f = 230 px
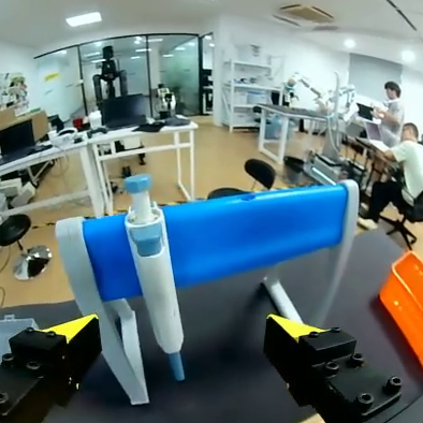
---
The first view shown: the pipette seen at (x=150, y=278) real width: 23 mm.
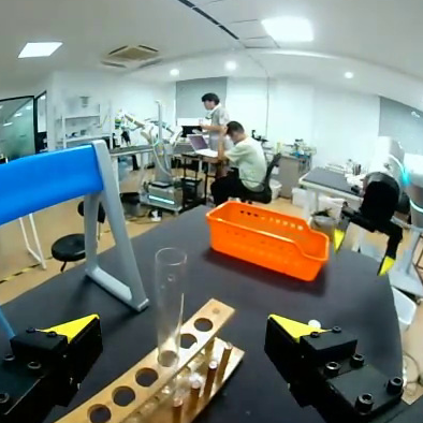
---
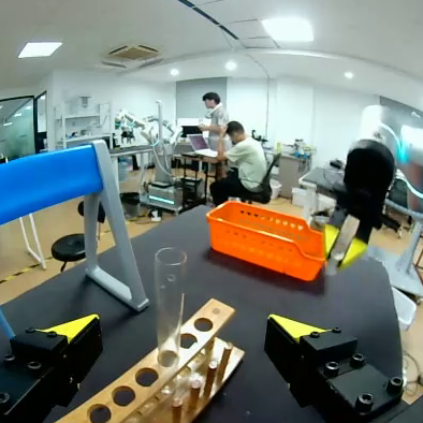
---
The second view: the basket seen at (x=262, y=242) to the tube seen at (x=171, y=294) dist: 361 mm.
